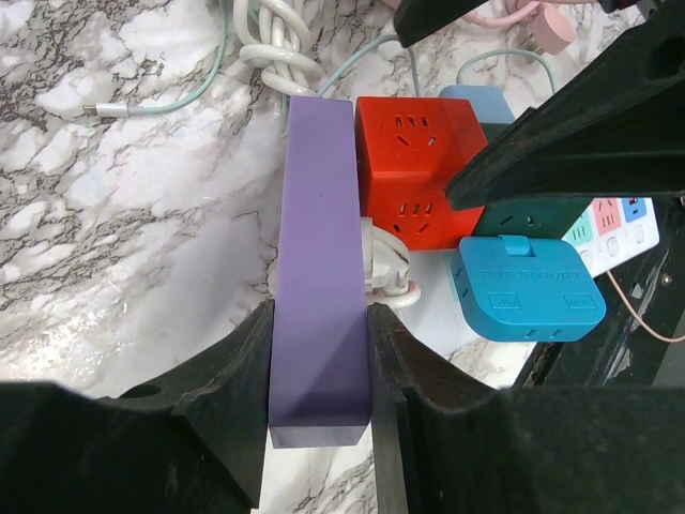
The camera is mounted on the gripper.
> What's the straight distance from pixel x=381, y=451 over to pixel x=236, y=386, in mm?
39 millimetres.
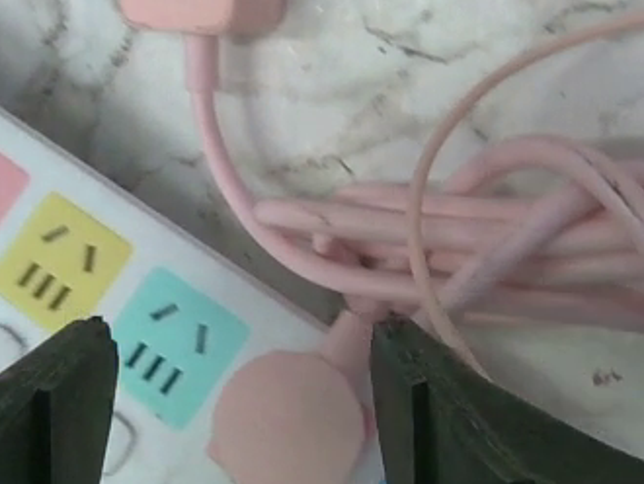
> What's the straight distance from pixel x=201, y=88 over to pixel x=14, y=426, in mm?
154 millimetres.
